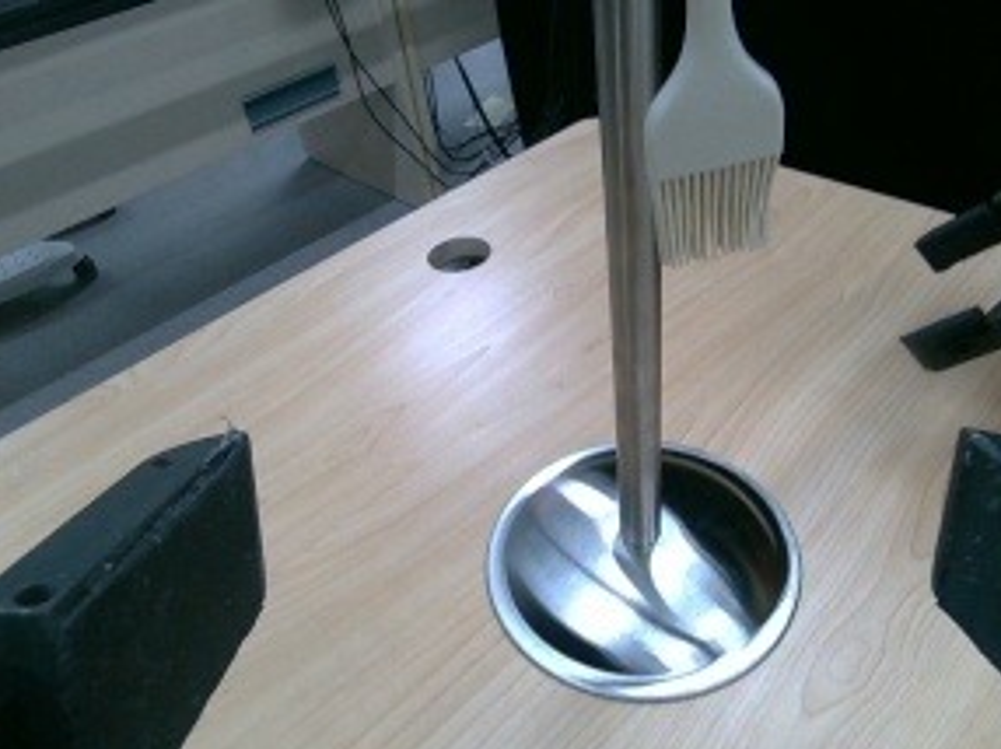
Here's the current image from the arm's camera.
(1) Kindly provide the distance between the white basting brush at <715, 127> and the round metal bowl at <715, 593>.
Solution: 0.220 m
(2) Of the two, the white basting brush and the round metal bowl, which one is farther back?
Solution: The round metal bowl
